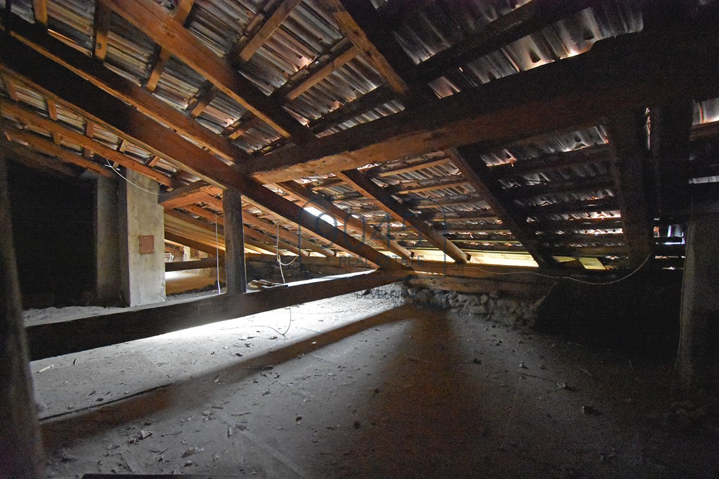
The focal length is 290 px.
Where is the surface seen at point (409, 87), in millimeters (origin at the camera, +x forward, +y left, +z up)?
(1701, -291, 886)

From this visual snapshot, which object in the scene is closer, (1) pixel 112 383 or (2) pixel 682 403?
(2) pixel 682 403

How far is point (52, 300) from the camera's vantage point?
17.1ft

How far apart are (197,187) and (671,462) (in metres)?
4.90

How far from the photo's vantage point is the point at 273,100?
213cm

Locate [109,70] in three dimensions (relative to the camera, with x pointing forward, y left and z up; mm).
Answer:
(1987, 1694, 1149)

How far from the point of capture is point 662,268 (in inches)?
122

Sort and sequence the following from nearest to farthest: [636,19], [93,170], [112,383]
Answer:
[636,19] < [112,383] < [93,170]

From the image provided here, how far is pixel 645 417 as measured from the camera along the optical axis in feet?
6.58

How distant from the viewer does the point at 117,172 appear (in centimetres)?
453

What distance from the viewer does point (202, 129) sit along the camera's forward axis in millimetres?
2527

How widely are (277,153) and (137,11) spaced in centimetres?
116

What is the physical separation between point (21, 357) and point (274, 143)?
2.42 metres

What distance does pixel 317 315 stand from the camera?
479cm

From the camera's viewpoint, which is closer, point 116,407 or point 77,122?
point 116,407

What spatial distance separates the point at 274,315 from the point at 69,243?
4.61 meters

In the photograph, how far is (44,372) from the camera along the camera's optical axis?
2795mm

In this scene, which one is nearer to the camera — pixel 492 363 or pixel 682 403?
pixel 682 403

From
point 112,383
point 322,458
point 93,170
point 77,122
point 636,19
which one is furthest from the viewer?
point 93,170

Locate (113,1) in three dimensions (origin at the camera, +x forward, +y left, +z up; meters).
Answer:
(1.44, 1.21, 1.17)

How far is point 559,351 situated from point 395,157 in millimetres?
2793

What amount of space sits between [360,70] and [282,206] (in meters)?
1.77

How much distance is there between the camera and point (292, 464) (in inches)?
65.2
